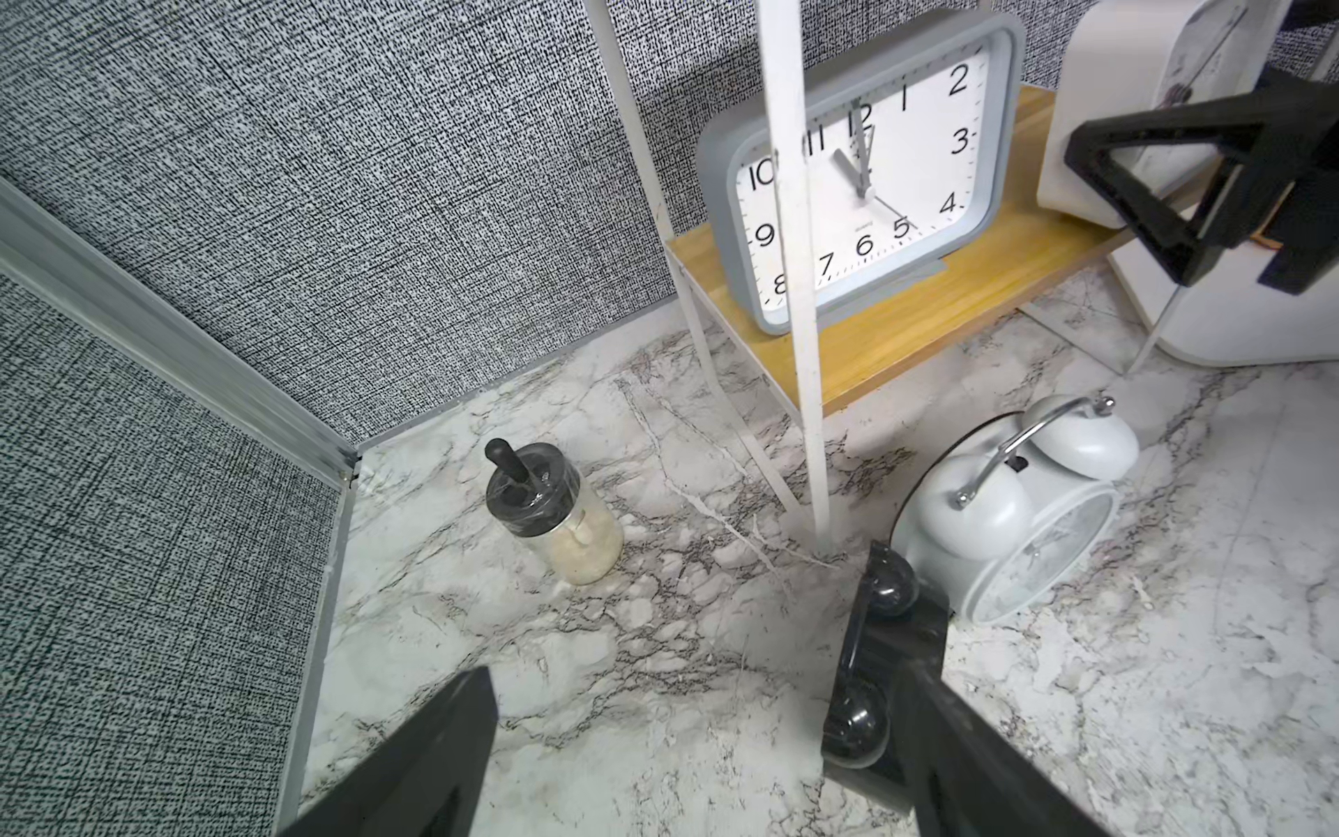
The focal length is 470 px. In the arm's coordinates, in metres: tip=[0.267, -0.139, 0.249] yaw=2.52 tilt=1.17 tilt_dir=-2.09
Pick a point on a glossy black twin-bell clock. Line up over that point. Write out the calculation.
Glossy black twin-bell clock: at (880, 636)
Where the gripper would land: (785, 785)
Gap right in the picture ≈ 0.058 m
Gap up in the picture ≈ 0.045 m
Picture right, in the arm's axes = (cos(yaw), sin(yaw)) = (cos(2.52), sin(2.52)) = (-0.813, 0.582)
Picture up, in the arm's axes = (-sin(yaw), cos(yaw)) = (-0.582, -0.813)
Move = gap right × picture right + gap up × picture up = 0.058 × (-0.813, 0.582) + 0.045 × (-0.582, -0.813) = (-0.073, -0.003) m
New position = tip + move = (0.267, -0.139) + (-0.073, -0.003) = (0.194, -0.142) m
Distance to move = √((-0.073)² + (-0.003)²) = 0.073 m
Lined up to begin with (within 0.02 m)? 0.073 ≥ 0.02, so no
